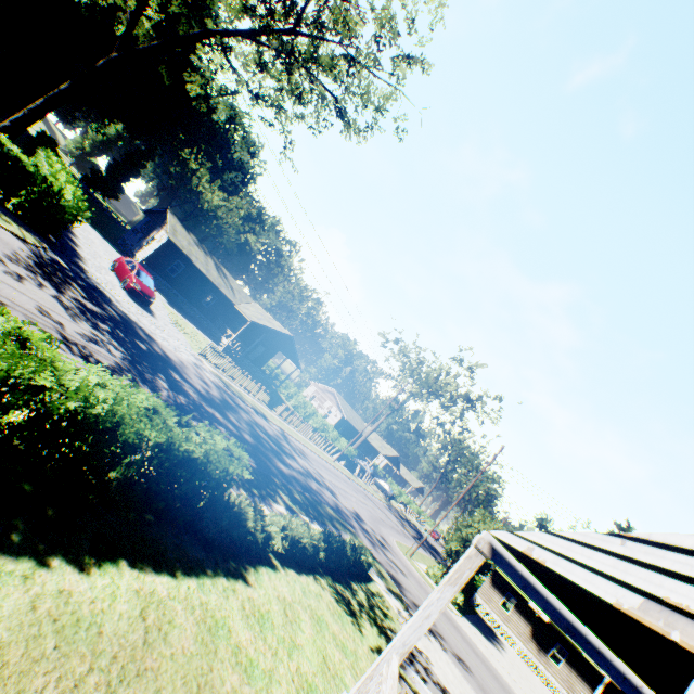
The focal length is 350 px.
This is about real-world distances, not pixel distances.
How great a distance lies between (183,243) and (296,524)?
32982 mm

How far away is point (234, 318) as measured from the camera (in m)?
42.1

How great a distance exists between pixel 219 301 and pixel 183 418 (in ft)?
116

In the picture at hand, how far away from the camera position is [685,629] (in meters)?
1.77

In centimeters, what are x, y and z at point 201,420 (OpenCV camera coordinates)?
(-586, 294, 1394)

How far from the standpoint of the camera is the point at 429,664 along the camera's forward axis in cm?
1272

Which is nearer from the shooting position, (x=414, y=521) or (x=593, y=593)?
(x=593, y=593)

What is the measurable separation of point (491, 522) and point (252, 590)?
26094mm

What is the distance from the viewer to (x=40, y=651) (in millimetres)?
3750

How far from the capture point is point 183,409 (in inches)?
525

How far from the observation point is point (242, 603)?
7.04 m

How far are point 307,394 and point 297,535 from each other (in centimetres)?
5555

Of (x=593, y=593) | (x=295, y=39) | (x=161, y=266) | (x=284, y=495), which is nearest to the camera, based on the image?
(x=593, y=593)

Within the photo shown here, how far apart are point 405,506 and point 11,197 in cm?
6383

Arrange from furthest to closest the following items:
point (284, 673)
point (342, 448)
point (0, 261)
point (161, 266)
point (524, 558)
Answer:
point (342, 448) → point (161, 266) → point (0, 261) → point (284, 673) → point (524, 558)

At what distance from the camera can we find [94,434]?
17.4ft

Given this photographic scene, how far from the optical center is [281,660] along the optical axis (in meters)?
6.62

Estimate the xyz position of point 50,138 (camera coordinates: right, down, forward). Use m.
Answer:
(-38.49, -27.09, 45.03)

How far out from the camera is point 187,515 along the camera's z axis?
708 centimetres

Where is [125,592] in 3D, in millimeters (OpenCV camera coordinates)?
(-3273, 3625, 5121)

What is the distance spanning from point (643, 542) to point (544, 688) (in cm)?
4272

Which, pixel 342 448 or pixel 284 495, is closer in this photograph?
pixel 284 495

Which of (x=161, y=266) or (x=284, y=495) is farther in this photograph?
(x=161, y=266)
